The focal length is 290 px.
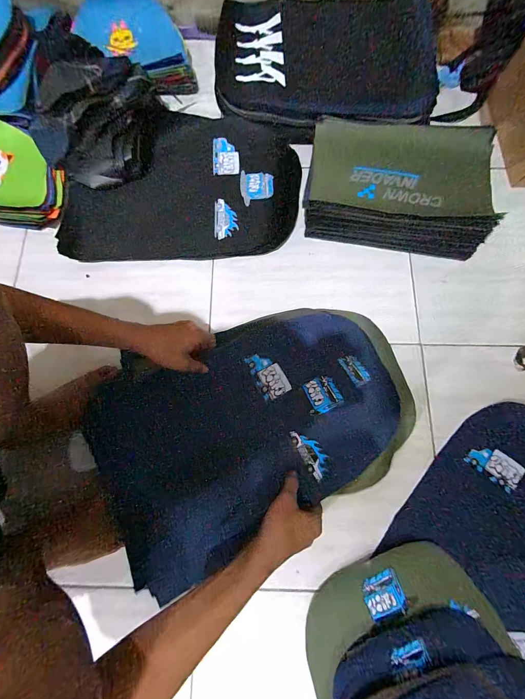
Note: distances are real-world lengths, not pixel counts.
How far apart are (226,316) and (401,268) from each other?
0.359 meters

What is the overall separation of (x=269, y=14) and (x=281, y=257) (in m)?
0.535

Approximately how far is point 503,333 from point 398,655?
1.828 ft

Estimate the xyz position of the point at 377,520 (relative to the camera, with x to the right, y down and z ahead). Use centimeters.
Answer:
(18.9, 27.9, 49.6)

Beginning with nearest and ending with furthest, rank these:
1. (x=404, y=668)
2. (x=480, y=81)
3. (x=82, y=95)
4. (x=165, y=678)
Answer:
1. (x=165, y=678)
2. (x=404, y=668)
3. (x=82, y=95)
4. (x=480, y=81)

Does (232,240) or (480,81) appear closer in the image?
(232,240)

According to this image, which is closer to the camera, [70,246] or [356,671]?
[356,671]

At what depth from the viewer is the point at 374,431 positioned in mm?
504

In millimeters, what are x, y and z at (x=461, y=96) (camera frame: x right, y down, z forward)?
(449, -576, 656)

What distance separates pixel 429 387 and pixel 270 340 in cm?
30.4

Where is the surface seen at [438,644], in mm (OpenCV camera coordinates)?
(264, 444, 463)

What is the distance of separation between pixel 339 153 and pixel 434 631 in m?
0.810

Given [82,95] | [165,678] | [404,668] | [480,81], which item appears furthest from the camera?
[480,81]

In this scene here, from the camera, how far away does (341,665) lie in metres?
0.458

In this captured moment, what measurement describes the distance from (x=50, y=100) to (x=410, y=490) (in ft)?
3.148

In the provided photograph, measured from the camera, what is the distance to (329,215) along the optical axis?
537 millimetres

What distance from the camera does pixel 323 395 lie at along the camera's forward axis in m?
0.532

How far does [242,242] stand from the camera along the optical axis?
23.19 inches

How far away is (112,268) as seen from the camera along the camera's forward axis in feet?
1.915

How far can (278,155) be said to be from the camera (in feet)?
2.035

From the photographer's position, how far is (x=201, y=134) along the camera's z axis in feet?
1.989

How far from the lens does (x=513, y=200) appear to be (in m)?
0.622

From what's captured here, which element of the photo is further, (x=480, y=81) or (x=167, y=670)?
(x=480, y=81)
